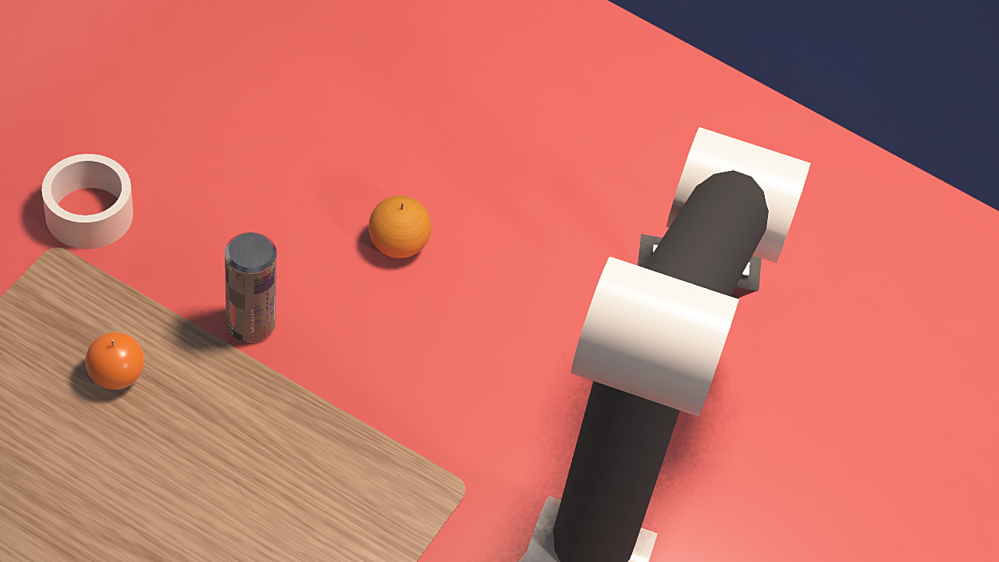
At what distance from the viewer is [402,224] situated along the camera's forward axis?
7.000ft

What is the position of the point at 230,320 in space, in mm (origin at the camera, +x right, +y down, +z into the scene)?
(-285, 42, 2073)

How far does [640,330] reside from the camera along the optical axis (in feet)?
5.090

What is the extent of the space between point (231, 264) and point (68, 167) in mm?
279

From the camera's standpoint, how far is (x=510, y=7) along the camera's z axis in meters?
2.425

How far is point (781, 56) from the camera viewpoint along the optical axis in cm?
335.6

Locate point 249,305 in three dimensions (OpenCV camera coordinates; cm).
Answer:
(-26.0, 2.6, 203.5)

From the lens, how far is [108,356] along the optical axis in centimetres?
200.1

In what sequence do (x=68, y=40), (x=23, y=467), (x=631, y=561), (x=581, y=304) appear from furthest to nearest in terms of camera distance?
(x=68, y=40), (x=581, y=304), (x=23, y=467), (x=631, y=561)

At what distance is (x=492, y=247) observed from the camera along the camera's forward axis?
2.203 metres

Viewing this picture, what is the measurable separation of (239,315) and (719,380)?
52.4 cm

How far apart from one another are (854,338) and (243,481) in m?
0.697

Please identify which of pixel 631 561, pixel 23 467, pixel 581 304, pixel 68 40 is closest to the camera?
pixel 631 561

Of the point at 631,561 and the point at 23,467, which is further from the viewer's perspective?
the point at 23,467

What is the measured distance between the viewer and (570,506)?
176.4 cm

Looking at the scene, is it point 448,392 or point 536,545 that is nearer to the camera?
point 536,545

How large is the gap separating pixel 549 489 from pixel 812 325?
0.375 m

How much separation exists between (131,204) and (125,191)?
0.022 m

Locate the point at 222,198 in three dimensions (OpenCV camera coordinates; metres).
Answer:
(-0.313, -0.093, 2.205)

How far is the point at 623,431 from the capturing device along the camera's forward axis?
1.640 metres

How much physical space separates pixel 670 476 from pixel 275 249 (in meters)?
0.475

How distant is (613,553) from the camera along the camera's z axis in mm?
1788
